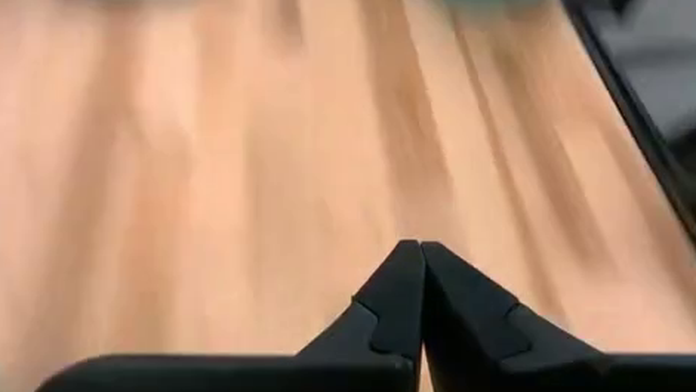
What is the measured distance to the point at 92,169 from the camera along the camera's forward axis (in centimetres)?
32.9

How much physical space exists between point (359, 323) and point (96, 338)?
0.820 feet

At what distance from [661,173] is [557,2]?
19.0 centimetres

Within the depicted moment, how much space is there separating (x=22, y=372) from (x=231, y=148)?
0.561 feet

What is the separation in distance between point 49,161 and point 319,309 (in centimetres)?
21.3

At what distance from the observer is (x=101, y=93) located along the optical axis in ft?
1.196

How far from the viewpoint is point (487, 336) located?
6.3 centimetres

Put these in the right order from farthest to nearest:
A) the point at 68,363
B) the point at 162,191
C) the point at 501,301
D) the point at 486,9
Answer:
the point at 486,9, the point at 162,191, the point at 68,363, the point at 501,301

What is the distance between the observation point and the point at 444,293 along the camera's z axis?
0.078 metres

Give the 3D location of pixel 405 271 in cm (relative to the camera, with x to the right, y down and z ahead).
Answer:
(1.0, 1.4, 8.7)

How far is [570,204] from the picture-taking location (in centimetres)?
30.6

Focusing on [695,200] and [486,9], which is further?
[486,9]

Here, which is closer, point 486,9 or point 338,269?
point 338,269

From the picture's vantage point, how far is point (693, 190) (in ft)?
0.946

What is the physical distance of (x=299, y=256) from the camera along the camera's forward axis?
0.958ft

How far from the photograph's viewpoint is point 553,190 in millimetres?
313

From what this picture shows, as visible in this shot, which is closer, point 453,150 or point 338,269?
point 338,269

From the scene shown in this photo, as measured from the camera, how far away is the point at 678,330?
261mm

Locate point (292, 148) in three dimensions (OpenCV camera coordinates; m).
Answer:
(-0.038, -0.033, 0.335)

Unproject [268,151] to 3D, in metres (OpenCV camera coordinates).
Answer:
(-0.054, -0.031, 0.334)

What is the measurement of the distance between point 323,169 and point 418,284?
24.8 centimetres

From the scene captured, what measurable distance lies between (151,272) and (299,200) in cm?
9.7

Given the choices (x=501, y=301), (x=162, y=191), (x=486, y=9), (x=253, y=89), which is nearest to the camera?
(x=501, y=301)
